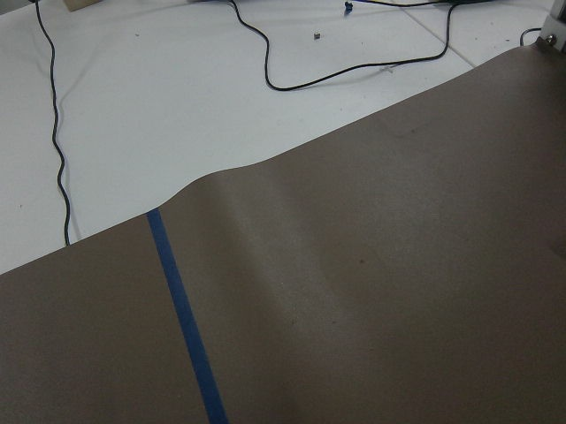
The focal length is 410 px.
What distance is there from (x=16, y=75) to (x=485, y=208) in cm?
70.2

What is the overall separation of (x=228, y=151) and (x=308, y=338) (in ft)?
0.976

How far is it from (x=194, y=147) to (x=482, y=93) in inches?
12.61

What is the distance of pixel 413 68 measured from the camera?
0.531m

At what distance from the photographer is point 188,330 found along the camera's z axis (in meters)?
0.266

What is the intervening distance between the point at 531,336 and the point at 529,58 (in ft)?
0.818

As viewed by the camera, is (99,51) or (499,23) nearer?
(499,23)

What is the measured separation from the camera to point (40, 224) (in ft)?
1.543

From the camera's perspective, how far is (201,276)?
0.286 metres

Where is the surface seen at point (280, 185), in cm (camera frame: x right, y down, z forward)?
(-0.2, -2.3, 32.1)

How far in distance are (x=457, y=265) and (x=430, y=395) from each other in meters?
0.083

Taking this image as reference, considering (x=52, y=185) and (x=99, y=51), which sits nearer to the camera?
(x=52, y=185)

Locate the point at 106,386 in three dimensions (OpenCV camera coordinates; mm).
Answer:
(-109, 106, 253)

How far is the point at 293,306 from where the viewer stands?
10.43 inches

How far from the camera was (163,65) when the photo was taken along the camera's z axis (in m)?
0.607

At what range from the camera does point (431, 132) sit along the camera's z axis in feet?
1.078

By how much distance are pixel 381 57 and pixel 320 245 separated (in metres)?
0.366

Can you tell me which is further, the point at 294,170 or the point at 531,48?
the point at 531,48

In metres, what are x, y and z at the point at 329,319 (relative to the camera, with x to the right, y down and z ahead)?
(0.029, 0.066, 0.257)

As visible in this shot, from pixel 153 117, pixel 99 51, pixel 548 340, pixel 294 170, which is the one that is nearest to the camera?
pixel 548 340

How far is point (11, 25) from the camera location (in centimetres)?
74.1

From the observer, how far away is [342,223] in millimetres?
294

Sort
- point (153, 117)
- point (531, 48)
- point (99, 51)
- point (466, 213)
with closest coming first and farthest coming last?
point (466, 213) < point (531, 48) < point (153, 117) < point (99, 51)
